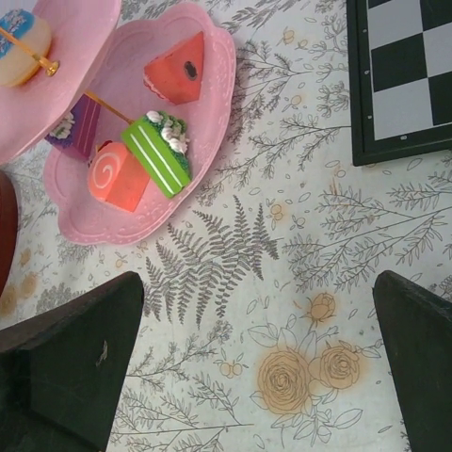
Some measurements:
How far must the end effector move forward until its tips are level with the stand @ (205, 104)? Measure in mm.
254

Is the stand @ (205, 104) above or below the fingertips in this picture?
above

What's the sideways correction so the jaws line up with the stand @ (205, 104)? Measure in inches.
left by 2.0

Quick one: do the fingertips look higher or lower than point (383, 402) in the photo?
higher

